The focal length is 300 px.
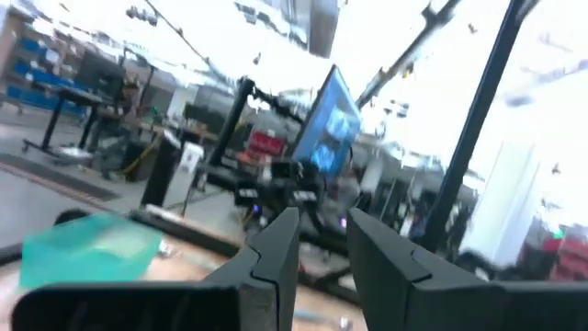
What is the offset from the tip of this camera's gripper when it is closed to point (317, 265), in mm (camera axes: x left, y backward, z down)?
(-52, -774, 269)

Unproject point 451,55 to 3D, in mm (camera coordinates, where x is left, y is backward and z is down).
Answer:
(-2181, -4160, -1586)

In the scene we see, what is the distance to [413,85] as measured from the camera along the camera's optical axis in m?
4.715

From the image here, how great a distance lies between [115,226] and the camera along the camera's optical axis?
0.564 metres

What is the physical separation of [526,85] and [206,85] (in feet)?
15.747

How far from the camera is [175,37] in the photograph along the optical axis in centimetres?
488.7

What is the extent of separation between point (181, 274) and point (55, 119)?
4517 mm

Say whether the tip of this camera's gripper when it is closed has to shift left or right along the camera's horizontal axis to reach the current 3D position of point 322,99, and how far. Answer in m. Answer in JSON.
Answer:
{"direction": "right", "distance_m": 0.077}

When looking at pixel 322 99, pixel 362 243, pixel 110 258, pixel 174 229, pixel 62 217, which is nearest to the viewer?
pixel 362 243

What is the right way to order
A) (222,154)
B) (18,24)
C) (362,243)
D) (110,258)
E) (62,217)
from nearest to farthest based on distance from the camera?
(362,243) → (110,258) → (62,217) → (222,154) → (18,24)

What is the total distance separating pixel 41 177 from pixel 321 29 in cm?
395.1

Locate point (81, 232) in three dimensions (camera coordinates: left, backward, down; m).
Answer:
(0.371, -0.507, 0.110)

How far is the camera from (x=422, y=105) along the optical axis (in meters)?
4.726

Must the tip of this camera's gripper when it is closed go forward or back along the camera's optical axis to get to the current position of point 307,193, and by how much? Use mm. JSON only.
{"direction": "forward", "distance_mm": 491}

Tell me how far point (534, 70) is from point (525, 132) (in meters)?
0.815

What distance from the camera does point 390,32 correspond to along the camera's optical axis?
4.240m

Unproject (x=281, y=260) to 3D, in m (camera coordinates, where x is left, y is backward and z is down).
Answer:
(0.003, -0.067, 0.021)

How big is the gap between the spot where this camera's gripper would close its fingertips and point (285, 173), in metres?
0.528

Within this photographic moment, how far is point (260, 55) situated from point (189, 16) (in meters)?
1.311

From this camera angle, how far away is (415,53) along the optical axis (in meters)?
4.292

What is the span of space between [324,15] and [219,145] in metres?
3.764

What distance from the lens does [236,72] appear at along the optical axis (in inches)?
194.46

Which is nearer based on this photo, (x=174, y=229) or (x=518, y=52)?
(x=174, y=229)

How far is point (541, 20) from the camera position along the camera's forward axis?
3344 millimetres

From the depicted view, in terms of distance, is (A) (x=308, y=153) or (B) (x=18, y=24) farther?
(B) (x=18, y=24)

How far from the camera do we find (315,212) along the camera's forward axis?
0.618m

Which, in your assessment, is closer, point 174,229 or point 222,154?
point 174,229
